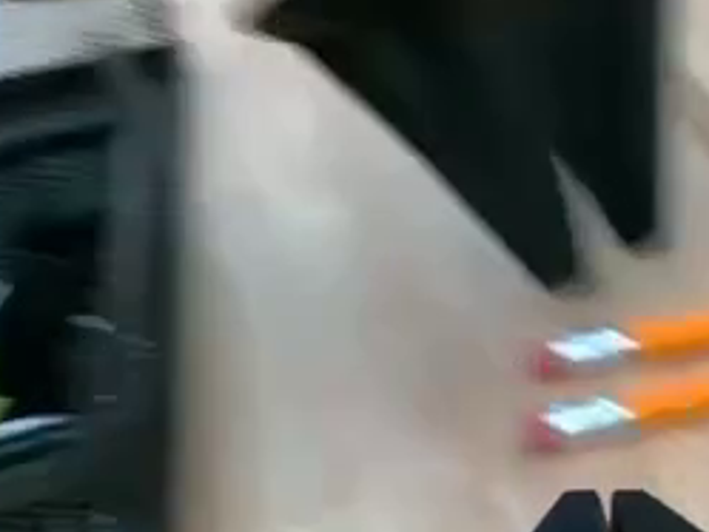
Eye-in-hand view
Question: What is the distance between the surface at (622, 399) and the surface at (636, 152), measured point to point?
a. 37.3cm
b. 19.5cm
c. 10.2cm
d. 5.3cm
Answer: d

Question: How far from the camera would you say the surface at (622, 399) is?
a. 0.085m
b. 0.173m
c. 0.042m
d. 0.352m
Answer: b

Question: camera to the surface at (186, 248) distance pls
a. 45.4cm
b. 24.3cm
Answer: b

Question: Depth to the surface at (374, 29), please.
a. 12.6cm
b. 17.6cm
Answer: b

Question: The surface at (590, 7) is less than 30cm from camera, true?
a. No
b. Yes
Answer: b

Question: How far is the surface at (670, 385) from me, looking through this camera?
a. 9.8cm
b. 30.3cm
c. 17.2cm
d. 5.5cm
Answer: c

